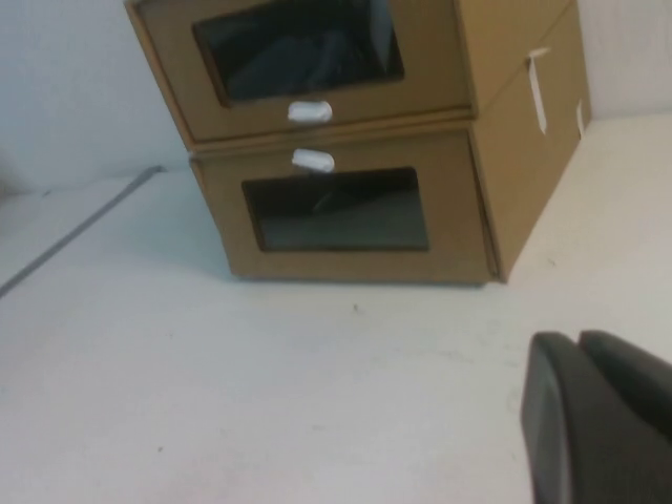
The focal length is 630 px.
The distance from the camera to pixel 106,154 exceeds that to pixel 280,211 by 0.571 meters.
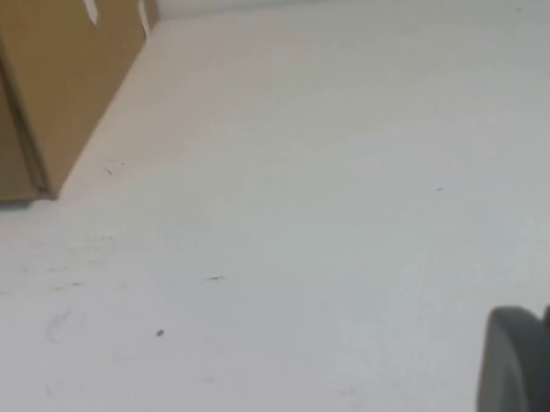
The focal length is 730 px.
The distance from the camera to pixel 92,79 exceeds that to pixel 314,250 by 0.157 meters.
